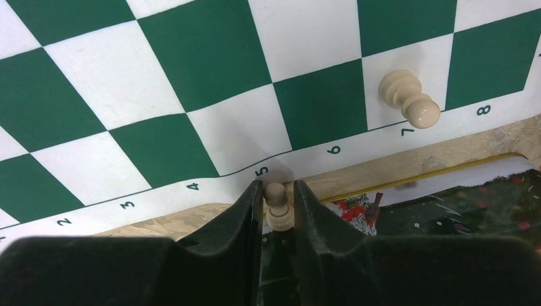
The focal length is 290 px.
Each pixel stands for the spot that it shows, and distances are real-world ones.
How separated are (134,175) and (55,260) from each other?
117mm

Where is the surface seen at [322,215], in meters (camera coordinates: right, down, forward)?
(0.017, 0.020, 0.095)

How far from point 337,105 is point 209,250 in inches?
3.45

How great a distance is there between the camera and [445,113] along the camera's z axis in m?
0.136

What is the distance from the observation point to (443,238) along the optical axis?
0.033 meters

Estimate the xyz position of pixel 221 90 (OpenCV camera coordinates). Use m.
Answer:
(-0.020, -0.025, 0.119)

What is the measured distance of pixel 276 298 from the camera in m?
0.133

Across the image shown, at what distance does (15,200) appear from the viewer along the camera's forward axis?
14.7cm

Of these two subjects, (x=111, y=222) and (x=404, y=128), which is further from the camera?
(x=111, y=222)

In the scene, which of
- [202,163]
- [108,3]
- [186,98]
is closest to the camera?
[108,3]

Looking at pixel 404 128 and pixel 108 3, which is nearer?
pixel 108 3

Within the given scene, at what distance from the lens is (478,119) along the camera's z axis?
13.9cm

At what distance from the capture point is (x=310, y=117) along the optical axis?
0.131 meters

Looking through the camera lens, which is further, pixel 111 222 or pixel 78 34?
pixel 111 222

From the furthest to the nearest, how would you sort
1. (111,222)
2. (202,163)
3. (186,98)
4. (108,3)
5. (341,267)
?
(111,222), (202,163), (186,98), (108,3), (341,267)

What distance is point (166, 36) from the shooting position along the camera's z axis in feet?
0.344

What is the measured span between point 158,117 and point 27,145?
58mm

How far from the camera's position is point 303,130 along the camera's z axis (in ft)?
0.443

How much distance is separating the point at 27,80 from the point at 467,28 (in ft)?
0.552

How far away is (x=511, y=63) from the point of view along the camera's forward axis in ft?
0.401

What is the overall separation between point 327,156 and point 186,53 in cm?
8.0

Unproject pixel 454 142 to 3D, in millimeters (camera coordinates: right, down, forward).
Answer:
(97, -5, 150)

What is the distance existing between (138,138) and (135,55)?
38mm
